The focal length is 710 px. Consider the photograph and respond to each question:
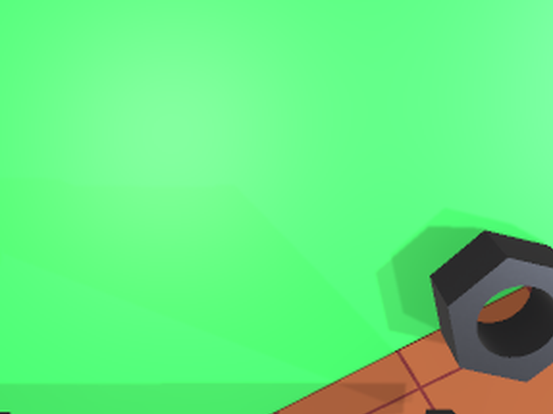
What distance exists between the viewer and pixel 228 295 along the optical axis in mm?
115

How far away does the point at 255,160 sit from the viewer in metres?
0.107

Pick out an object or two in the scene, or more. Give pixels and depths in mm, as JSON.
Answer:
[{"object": "nut", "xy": [526, 328], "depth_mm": 115}]

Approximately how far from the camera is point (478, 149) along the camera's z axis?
0.109 m

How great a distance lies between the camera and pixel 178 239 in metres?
0.111

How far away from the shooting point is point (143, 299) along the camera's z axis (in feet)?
0.374

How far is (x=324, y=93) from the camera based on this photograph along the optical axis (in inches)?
4.08

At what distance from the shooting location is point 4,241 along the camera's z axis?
10.9cm

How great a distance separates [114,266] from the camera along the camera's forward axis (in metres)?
0.112
